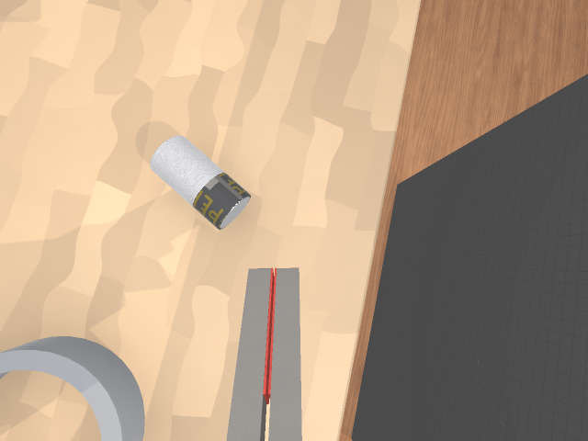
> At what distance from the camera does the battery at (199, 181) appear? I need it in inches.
Roughly 5.9 inches
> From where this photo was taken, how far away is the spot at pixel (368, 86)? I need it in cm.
Roughly 19.3 centimeters
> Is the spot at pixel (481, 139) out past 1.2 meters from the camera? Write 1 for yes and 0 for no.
0
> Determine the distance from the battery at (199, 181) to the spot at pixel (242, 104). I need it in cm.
Roughly 6.6 centimeters
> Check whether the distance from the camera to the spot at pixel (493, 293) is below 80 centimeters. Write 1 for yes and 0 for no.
1
